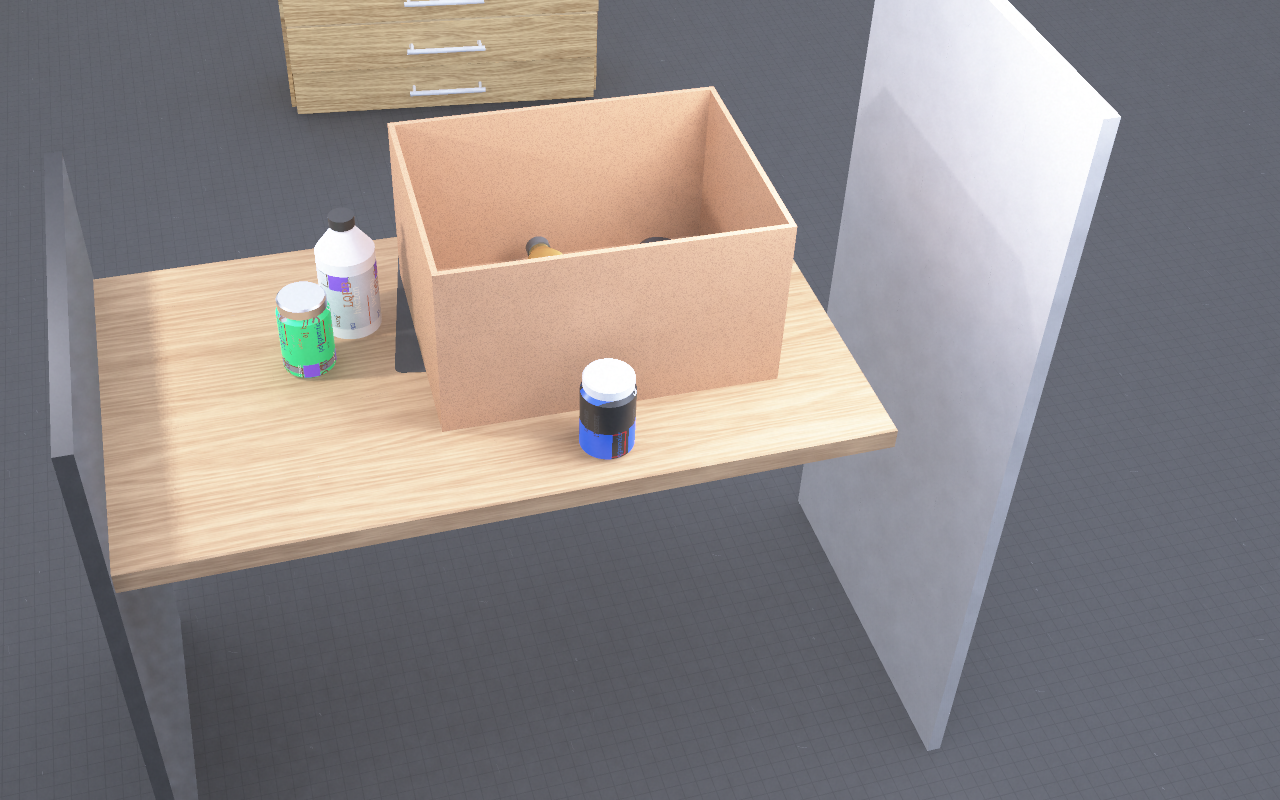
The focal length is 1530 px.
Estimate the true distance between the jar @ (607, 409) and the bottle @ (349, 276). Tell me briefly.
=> Somewhere around 0.36m.
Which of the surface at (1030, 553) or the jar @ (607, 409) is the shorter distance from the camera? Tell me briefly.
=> Pretty sure it's the jar @ (607, 409).
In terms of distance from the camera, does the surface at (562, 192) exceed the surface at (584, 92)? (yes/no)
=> no
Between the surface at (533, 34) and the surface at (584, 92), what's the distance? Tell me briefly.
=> Just about 0.21m.
